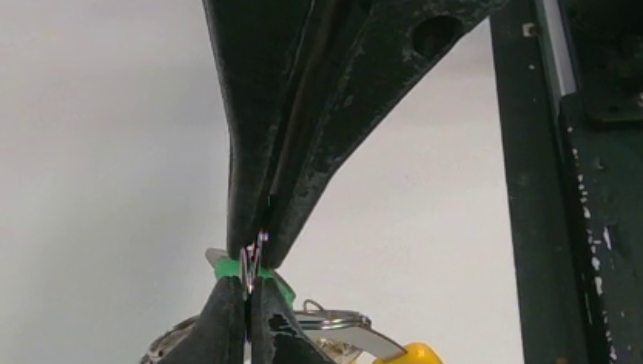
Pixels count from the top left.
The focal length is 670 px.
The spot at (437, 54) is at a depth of 111 mm.
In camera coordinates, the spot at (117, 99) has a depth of 532 mm.
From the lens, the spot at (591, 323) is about 355 mm away.
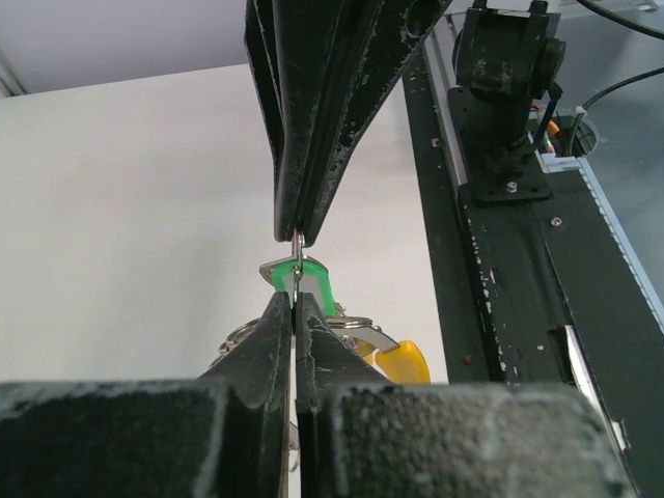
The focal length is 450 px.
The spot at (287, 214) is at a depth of 142 mm.
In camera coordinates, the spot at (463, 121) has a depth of 499 mm.
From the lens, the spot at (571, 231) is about 413 mm away.
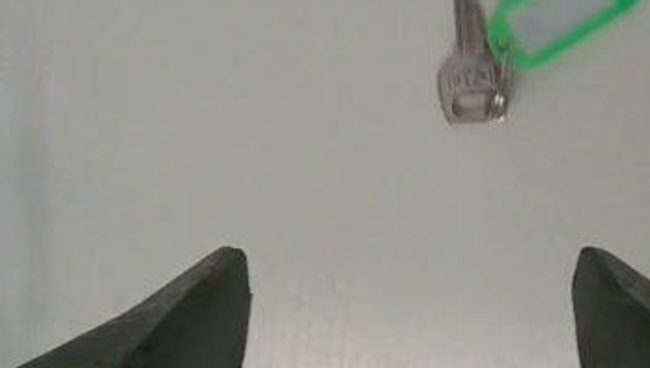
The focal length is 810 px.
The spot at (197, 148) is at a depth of 305 mm.
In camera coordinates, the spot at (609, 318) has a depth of 120 mm.
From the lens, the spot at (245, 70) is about 289 mm away.
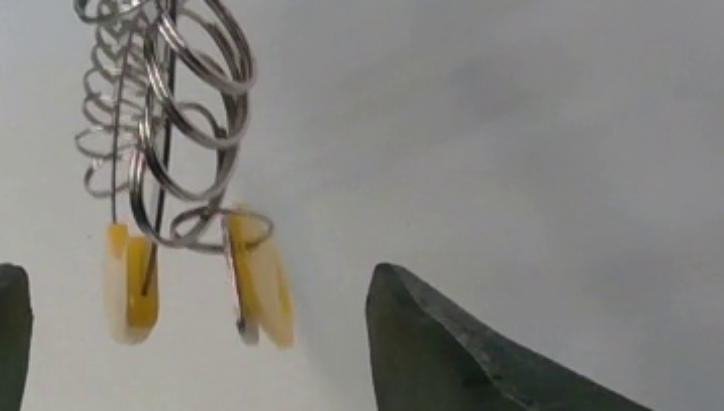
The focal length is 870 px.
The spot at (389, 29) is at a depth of 352 mm.
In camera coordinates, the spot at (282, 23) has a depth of 353 mm.
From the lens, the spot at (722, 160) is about 326 mm away.
